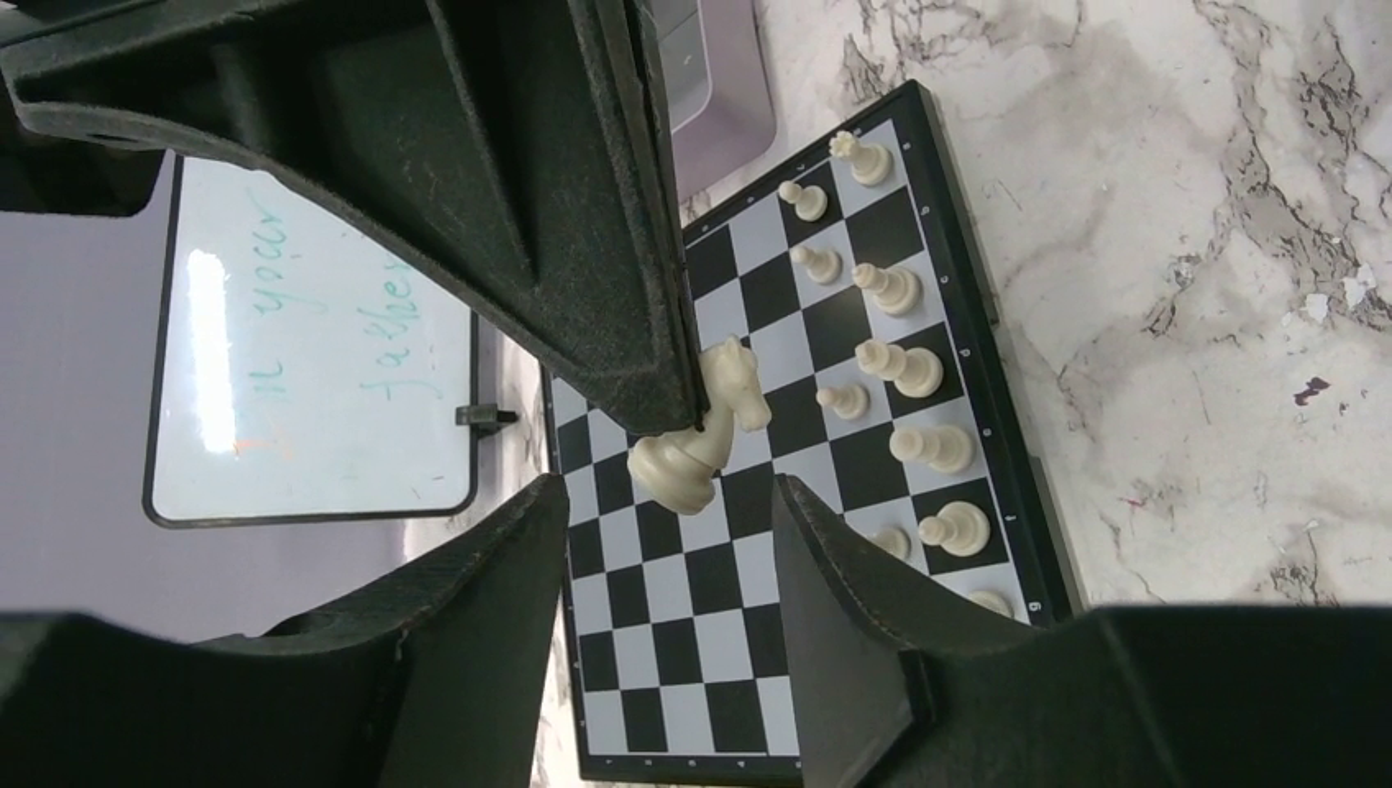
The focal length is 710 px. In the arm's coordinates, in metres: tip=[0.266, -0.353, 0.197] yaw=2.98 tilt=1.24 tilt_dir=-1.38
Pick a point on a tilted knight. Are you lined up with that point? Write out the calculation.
Tilted knight: at (706, 430)
Spot straight below the gripper: (976, 520)
Offset right in the picture ≈ 0.022 m, ignoring height (the point only appears left of the landing spot because of the viewpoint)
Offset up in the picture ≈ 0.009 m
Picture right, in the arm's axes = (cos(yaw), sin(yaw)) = (cos(2.98), sin(2.98)) = (-0.987, 0.161)
Picture up, in the arm's axes = (-sin(yaw), cos(yaw)) = (-0.161, -0.987)
Move = offset right × picture right + offset up × picture up = 0.022 × (-0.987, 0.161) + 0.009 × (-0.161, -0.987) = (-0.023, -0.005) m
New position = tip + move = (0.266, -0.353) + (-0.023, -0.005) = (0.243, -0.358) m
Length of the move = √((-0.023)² + (-0.005)²) = 0.024 m
Lined up (within 0.02 m)? 0.024 ≥ 0.02, so no
